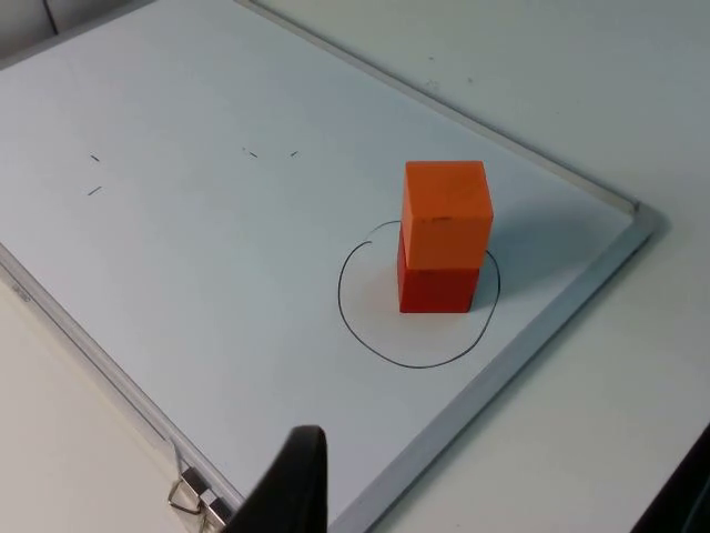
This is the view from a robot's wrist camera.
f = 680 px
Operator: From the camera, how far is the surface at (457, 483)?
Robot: 41.1 centimetres
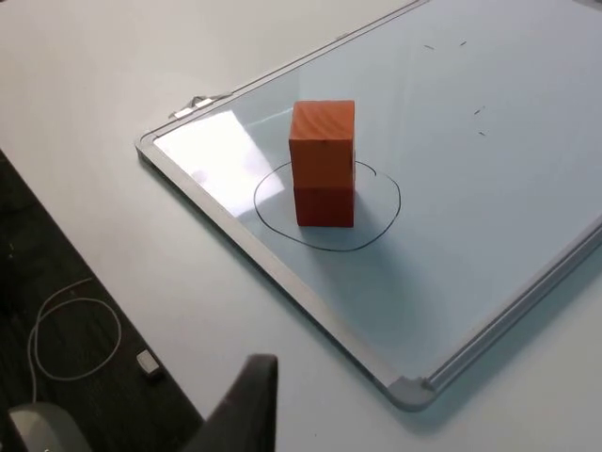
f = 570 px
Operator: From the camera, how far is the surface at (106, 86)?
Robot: 67.8 centimetres
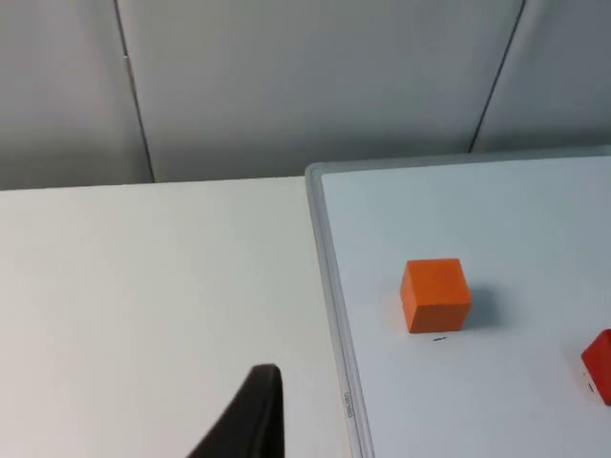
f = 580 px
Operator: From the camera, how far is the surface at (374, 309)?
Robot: 57.5 centimetres
